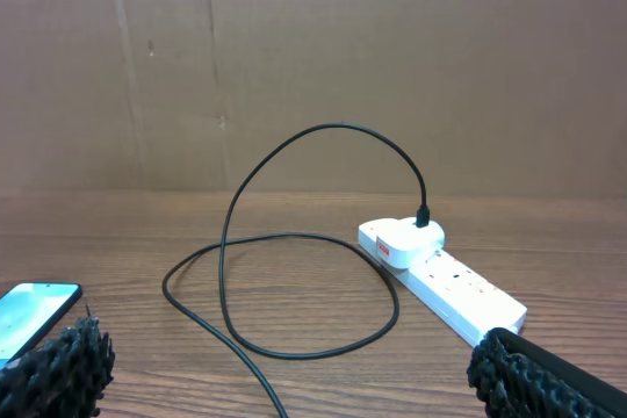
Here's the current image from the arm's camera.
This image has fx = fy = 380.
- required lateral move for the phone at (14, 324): left
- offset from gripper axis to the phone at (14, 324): left by 27.0cm and down by 17.4cm
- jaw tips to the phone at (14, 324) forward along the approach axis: 19.9cm
